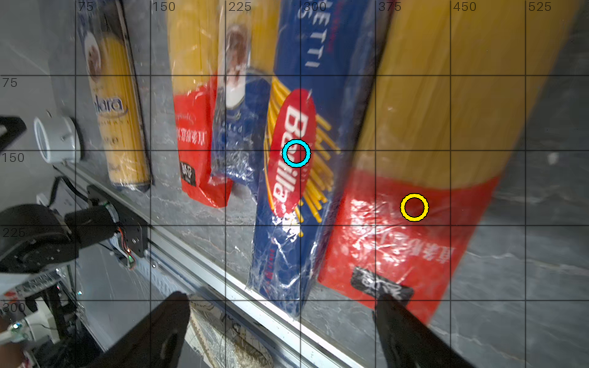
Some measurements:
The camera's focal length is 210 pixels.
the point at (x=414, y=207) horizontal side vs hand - Right
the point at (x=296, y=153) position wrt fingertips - 11 mm to the right, 42 mm up, 72 mm forward
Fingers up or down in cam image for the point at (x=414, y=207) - Up
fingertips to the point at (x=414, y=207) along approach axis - 44 mm
